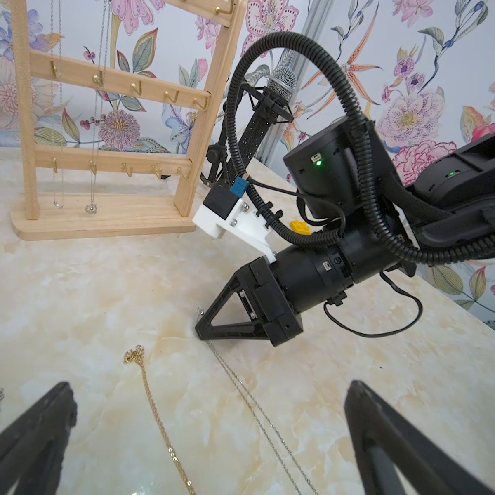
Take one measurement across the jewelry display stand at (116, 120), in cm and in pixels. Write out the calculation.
True size ≈ 22.3 cm
Opposite edges: (19, 120), (215, 120)
Size in pixels = 215 - 19 = 196 px
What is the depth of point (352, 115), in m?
0.186
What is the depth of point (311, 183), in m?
0.218
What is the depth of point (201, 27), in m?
0.585
